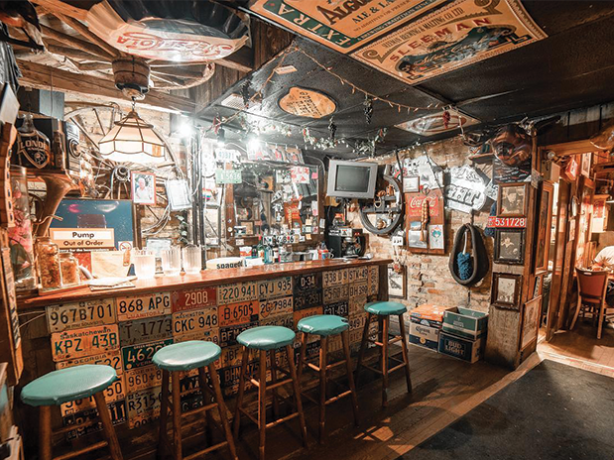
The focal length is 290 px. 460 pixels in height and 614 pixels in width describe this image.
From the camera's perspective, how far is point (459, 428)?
89.3 inches

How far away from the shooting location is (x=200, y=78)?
8.52 feet

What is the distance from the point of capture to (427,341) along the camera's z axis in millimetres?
3803

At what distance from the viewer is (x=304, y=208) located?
5.86m

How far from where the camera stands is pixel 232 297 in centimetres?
240

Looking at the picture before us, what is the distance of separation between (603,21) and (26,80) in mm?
4445

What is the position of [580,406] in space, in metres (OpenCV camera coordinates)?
(2.55, 1.64, 2.48)

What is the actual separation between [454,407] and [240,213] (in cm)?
432

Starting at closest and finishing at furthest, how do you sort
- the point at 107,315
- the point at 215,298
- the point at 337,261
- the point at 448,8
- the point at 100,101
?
the point at 448,8
the point at 107,315
the point at 215,298
the point at 337,261
the point at 100,101

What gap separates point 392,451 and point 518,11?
2.94 metres

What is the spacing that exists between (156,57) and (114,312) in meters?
1.64

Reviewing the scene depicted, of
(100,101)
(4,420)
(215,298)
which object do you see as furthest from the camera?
(100,101)

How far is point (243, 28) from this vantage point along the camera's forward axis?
1.66 m

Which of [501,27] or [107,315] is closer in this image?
[501,27]

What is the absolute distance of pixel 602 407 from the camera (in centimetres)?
244

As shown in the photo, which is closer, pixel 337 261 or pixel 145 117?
pixel 337 261

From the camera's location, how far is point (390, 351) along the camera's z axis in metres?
3.48

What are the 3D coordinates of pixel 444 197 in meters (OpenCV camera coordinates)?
(2.10, -0.49, 4.18)

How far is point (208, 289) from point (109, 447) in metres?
1.02

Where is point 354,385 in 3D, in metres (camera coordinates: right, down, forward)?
(0.45, 1.42, 2.62)

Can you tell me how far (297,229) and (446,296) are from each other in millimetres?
2885

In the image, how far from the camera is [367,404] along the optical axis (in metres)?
2.61

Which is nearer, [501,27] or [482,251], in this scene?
[501,27]
